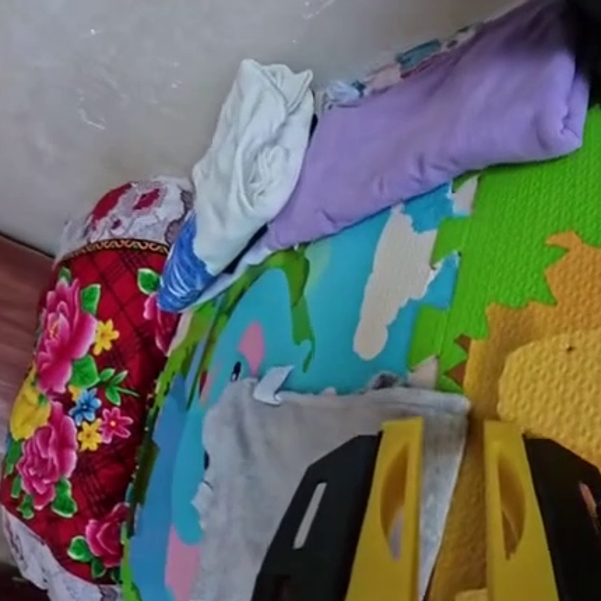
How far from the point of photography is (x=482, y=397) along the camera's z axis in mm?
241

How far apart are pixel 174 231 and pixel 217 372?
2.037 ft

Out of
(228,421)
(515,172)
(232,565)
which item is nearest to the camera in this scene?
(515,172)

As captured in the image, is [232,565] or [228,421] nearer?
[232,565]

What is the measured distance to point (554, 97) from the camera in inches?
10.67

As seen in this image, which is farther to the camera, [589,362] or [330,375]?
[330,375]

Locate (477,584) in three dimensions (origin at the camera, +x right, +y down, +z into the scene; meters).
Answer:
(0.096, 0.166, 0.174)

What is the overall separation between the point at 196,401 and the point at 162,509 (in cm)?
22.1

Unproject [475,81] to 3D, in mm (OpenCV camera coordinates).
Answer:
(157, -242, 375)

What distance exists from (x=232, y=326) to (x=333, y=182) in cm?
32.0

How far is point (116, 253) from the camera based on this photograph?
3.728ft

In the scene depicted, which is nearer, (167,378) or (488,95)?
(488,95)

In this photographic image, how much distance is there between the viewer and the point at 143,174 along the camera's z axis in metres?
1.282

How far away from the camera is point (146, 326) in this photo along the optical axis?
1068 millimetres

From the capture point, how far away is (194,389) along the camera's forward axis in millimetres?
789

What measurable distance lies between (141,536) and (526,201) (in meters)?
0.939

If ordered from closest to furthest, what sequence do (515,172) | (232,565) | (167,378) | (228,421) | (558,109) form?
1. (558,109)
2. (515,172)
3. (232,565)
4. (228,421)
5. (167,378)

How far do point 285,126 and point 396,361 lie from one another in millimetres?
505

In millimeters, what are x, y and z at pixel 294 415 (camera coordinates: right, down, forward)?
(-9, 116, 406)

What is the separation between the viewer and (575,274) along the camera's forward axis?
0.228 m

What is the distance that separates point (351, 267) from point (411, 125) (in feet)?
0.625

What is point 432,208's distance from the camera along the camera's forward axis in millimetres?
407

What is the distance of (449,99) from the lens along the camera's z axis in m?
0.407
